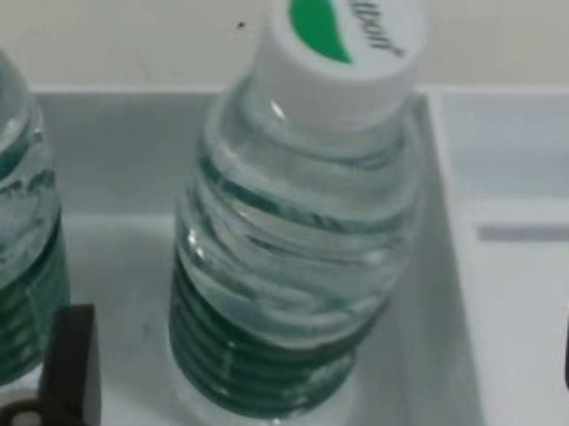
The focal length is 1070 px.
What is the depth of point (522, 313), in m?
0.30
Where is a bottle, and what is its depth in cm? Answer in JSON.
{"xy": [299, 204], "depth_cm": 23.5}
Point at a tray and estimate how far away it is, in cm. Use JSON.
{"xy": [534, 156], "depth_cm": 36.4}
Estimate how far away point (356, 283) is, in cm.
25.5
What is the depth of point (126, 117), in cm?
34.4
